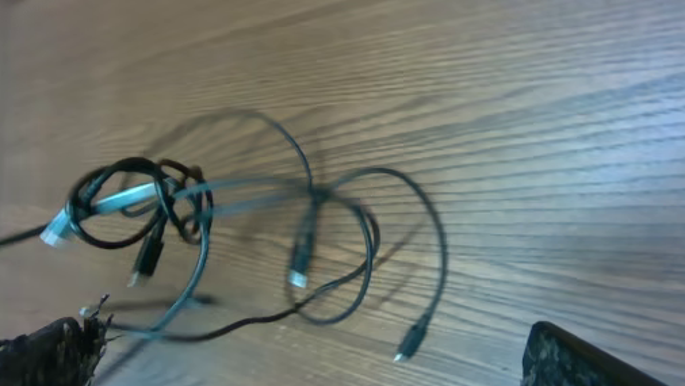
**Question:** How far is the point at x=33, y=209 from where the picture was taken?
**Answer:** Looks like 702 millimetres.

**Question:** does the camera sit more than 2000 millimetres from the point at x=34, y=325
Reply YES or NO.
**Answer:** NO

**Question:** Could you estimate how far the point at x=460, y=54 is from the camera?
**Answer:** Its depth is about 325 millimetres.

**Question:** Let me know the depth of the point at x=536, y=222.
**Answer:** Looks like 297 millimetres.

